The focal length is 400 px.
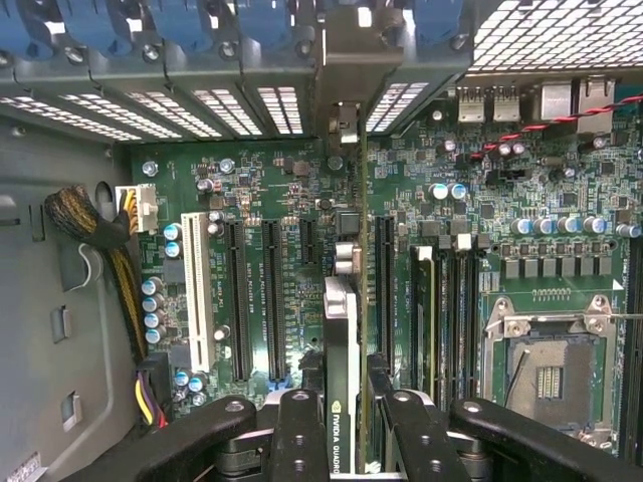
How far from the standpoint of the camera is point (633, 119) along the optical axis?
215 mm

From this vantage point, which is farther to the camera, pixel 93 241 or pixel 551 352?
pixel 551 352

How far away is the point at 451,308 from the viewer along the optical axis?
223 mm

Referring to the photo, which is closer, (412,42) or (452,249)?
(412,42)

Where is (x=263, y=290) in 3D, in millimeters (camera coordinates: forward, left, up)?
(222, 32, -25)

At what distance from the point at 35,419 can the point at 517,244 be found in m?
0.240

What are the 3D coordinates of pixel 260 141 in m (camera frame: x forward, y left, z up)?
(0.215, 0.032, 0.057)

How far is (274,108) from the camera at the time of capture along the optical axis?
147 mm

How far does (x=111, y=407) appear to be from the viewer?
19.9 centimetres

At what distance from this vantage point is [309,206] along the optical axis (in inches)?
8.58

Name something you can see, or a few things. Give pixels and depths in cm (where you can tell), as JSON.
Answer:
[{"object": "gpu", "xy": [342, 321]}, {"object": "green motherboard", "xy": [272, 192], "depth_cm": 21.7}]

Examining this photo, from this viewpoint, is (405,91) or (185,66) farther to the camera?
(405,91)

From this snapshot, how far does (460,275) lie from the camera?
0.722ft

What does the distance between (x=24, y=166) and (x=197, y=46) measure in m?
0.093

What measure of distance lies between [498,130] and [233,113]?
14.3cm

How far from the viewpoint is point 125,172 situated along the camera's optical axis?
0.218m

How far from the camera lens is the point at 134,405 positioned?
0.723 feet

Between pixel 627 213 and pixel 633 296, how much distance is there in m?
0.048
